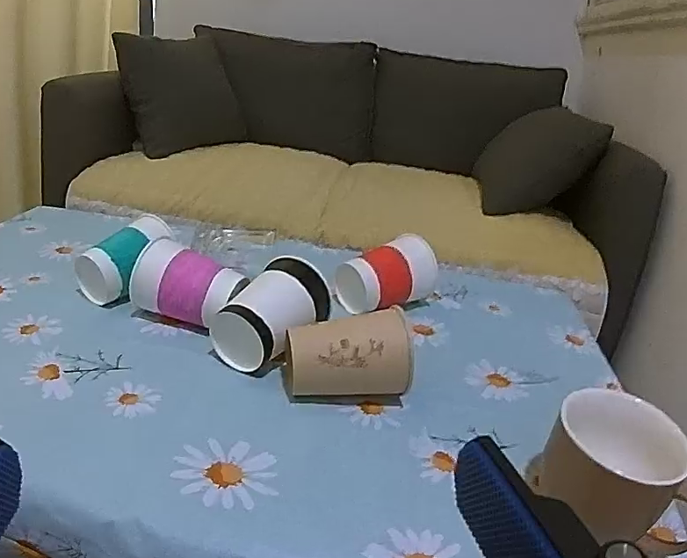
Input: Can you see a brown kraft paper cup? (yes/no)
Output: Yes
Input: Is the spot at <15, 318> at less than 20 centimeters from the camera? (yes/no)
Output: No
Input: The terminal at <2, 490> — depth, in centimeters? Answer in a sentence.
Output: This photo doesn't show any terminal.
